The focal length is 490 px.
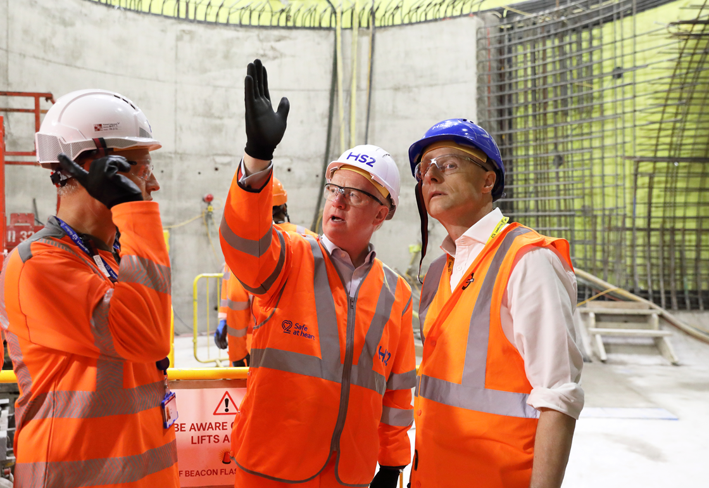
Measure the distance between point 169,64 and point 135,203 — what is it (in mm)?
11920

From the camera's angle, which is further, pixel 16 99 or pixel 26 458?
pixel 16 99

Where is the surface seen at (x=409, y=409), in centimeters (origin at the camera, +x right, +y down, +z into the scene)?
(28, 83, 245)

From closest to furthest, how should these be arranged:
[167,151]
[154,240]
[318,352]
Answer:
[154,240]
[318,352]
[167,151]

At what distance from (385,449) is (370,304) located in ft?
2.50

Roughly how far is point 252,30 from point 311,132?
117 inches

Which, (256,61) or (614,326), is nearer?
(256,61)

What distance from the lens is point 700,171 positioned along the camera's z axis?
10.2 metres

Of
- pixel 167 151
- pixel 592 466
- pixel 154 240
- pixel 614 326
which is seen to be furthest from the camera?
pixel 167 151

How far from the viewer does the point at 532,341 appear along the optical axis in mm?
1607

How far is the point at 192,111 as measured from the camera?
1207 centimetres

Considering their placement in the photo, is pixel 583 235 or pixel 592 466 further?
pixel 583 235

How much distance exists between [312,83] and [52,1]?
589 centimetres

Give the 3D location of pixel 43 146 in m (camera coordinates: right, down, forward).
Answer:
(-1.06, -0.33, 1.66)

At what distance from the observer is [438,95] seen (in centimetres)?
1181

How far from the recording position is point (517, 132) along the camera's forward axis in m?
11.2

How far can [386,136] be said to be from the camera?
12195 millimetres

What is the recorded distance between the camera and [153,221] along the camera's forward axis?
1.50 meters

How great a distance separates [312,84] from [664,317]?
964 cm

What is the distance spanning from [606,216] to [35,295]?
1116cm

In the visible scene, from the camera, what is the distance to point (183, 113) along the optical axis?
1202 centimetres

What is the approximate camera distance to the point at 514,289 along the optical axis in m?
1.70

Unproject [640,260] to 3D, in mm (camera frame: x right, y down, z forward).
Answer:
(6157, 347, 10484)
